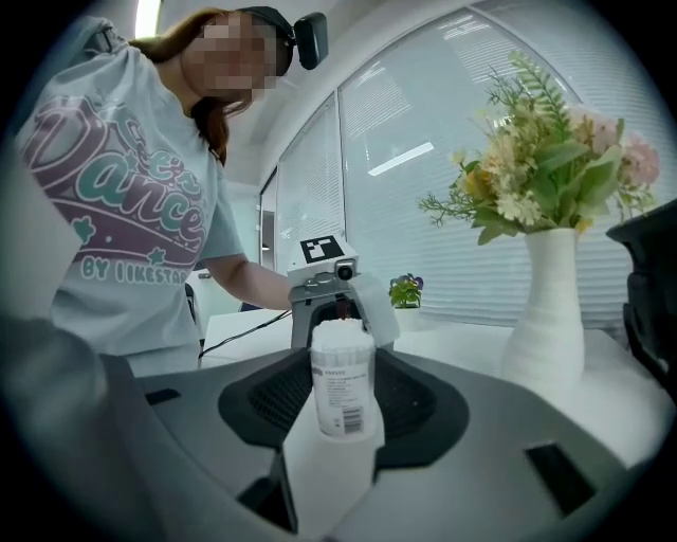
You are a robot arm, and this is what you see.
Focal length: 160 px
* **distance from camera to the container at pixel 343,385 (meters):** 0.083
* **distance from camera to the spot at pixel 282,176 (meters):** 1.517
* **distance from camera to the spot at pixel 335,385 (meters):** 0.083
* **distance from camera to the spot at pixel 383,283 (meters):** 0.646
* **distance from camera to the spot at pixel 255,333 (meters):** 0.423
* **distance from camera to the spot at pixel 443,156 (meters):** 0.417
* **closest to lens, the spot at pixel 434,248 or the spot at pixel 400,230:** spot at pixel 434,248
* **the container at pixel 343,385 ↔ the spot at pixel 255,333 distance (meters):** 0.444
